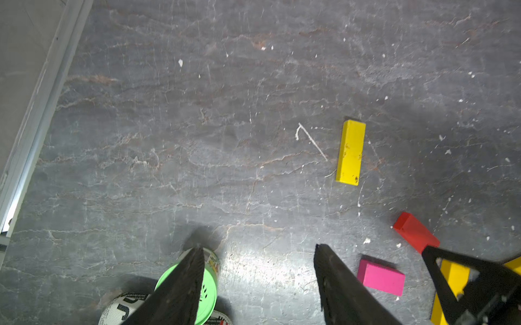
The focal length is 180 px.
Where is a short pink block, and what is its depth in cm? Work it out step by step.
Location: (378, 276)
Endpoints: (358, 270), (403, 285)
Apparent size = sqrt((403 - 358)^2 + (285 - 270)^2) = 47 px
Actual size ≈ 6.4 cm
Distance = focal length * actual size / apparent size = 180 * 6.4 / 47 = 24.5 cm
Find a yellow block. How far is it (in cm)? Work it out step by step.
Location: (353, 132)
Endpoints: (346, 183), (355, 121)
Apparent size = sqrt((355 - 346)^2 + (183 - 121)^2) = 63 px
Actual size ≈ 8.9 cm
Distance = focal length * actual size / apparent size = 180 * 8.9 / 63 = 25.4 cm
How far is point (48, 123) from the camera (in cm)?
25.3
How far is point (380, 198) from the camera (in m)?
0.281
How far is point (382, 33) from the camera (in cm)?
31.2
